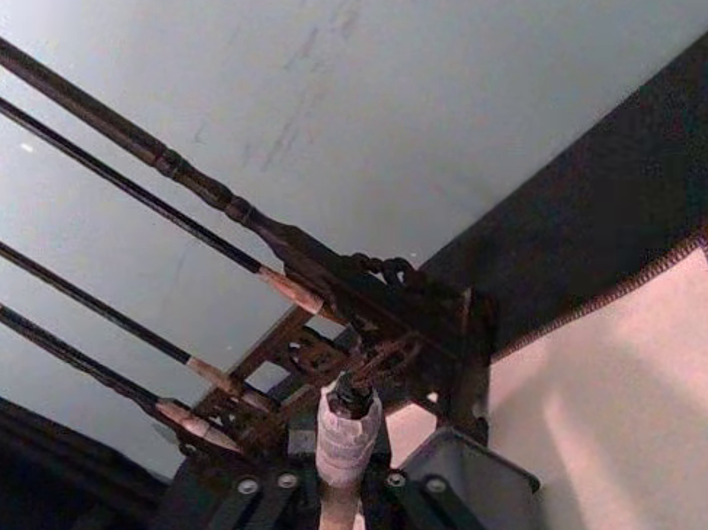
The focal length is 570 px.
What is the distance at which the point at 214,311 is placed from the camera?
0.65 metres

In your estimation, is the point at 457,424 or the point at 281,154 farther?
the point at 281,154

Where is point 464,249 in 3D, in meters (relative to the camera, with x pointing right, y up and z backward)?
(0.083, 0.012, -0.444)

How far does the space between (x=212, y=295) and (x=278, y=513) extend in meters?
0.52

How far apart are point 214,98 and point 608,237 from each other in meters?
0.30

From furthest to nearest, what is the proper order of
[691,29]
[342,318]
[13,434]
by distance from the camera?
[13,434] > [691,29] > [342,318]

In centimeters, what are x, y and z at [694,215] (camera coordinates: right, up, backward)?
(14.6, 2.1, -25.5)

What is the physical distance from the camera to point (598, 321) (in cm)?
26.5

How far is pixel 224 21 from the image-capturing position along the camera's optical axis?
388mm

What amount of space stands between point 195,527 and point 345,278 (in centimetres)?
50.6

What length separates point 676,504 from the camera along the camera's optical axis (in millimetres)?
190

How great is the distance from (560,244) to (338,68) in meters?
0.19

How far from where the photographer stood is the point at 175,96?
444 mm

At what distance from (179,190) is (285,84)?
6.55 inches

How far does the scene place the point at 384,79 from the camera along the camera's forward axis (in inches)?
15.48

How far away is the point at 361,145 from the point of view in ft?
1.44

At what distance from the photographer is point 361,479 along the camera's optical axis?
14.7 centimetres

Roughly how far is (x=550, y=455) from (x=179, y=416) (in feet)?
0.96

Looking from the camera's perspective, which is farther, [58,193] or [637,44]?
[58,193]

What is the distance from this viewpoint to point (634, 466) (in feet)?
0.69

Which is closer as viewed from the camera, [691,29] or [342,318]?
[342,318]

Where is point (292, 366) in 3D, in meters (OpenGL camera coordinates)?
(-0.040, -0.066, -0.369)

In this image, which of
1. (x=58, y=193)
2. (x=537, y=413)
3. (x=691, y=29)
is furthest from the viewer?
(x=58, y=193)
